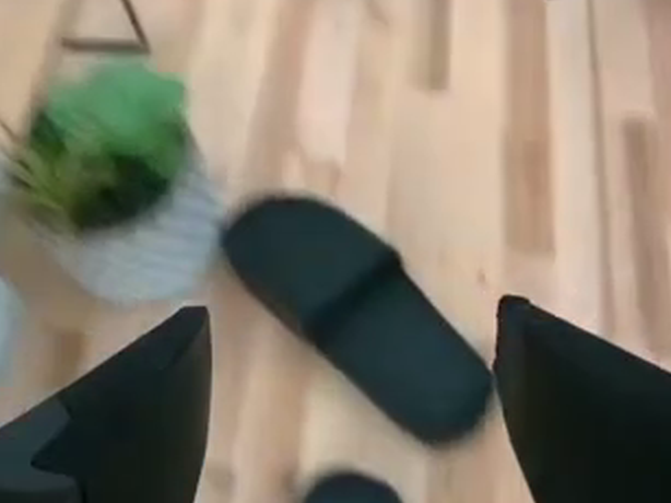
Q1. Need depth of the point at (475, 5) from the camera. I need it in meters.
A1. 0.686

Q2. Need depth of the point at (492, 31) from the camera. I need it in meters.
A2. 0.672

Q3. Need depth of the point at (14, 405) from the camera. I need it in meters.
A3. 0.525

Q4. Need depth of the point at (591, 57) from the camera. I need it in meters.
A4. 0.657

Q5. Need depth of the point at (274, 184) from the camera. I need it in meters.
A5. 0.606

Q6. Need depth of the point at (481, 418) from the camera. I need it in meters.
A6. 0.494

